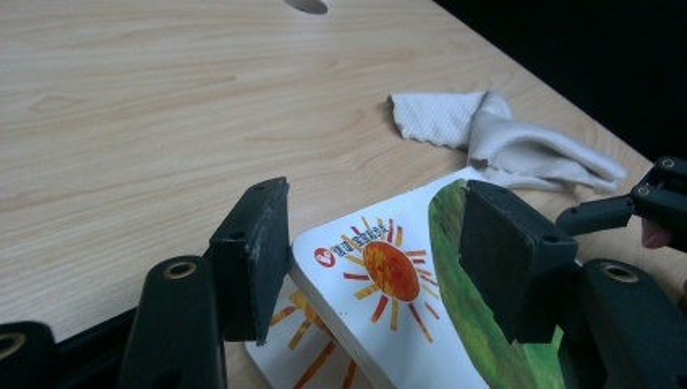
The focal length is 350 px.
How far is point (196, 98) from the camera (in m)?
0.216
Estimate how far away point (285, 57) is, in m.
0.281
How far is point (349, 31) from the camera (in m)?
0.353
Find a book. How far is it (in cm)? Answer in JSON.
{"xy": [410, 294], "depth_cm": 10.6}
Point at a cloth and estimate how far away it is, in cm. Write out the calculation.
Pixel: (525, 158)
Edges: (408, 94), (604, 192)
Size in the image = sqrt((604 - 408)^2 + (192 - 94)^2) = 219 px
Physical size: about 18.9 cm
Distance from the camera = focal length * physical size / size in the image = 350 * 18.9 / 219 = 30.2 cm
